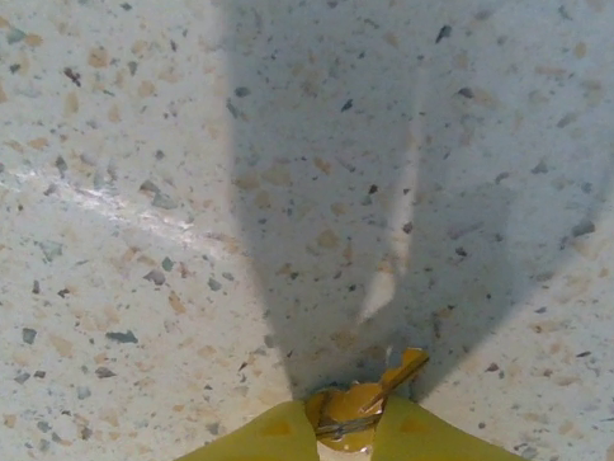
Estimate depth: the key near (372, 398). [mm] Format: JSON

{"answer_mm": 87}

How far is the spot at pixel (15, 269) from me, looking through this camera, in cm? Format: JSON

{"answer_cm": 9.1}

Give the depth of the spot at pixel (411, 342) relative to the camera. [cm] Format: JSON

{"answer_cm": 8.7}

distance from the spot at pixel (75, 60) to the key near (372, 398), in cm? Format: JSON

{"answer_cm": 7.3}

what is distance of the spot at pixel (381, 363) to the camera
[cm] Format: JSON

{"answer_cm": 8.9}

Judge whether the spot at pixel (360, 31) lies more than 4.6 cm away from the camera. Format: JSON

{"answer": true}

